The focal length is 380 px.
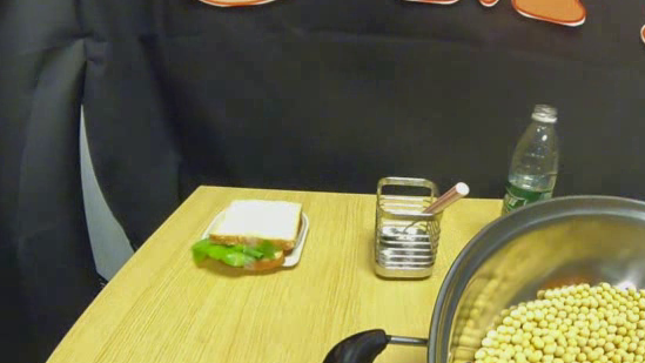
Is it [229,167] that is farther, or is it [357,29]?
[229,167]

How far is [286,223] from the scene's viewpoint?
48.3 centimetres

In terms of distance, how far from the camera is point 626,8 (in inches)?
19.24

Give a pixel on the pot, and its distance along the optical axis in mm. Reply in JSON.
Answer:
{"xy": [640, 335], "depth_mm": 162}

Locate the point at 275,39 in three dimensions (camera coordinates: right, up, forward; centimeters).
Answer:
(-9.7, 29.9, 65.7)

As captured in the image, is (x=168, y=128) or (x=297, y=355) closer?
(x=297, y=355)

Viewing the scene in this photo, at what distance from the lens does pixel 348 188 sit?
30.77 inches

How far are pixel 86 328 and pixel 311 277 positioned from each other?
0.952ft

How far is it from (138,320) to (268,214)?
235 mm

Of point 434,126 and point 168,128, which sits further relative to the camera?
point 168,128

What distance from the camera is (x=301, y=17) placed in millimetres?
628

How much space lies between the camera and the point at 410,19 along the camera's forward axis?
23.72 inches

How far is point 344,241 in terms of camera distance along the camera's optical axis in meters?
0.52

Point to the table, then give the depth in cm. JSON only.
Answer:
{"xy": [194, 348], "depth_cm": 33.1}

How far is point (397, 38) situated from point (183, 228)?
0.51m

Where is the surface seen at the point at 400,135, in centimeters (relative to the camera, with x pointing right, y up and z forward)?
(14.8, 10.1, 71.0)

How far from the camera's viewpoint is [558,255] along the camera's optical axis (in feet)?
0.69

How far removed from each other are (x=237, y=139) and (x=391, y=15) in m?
0.41

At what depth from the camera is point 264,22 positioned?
642 mm
